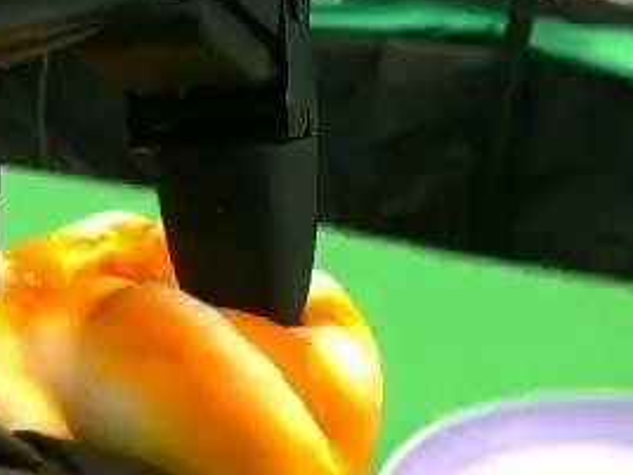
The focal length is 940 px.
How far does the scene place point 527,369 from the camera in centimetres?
40.1

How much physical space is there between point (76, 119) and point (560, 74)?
546 mm

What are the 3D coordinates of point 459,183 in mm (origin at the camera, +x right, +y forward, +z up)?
(136, 948, 53)

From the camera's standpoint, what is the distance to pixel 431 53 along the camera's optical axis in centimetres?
92.5

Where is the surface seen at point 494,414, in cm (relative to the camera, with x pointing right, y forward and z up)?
(5.1, 28.4, -5.3)

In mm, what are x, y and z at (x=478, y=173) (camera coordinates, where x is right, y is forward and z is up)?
(153, 940, 62)

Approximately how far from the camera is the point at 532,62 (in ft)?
2.965

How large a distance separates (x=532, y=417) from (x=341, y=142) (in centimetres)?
69.4

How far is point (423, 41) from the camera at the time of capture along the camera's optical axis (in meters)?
0.931

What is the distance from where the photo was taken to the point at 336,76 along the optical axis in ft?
3.136

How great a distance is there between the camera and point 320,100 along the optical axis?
3.170ft

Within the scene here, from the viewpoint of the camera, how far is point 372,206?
3.202ft

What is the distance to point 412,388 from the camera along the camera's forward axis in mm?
368

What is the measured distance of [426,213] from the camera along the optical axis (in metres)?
0.964
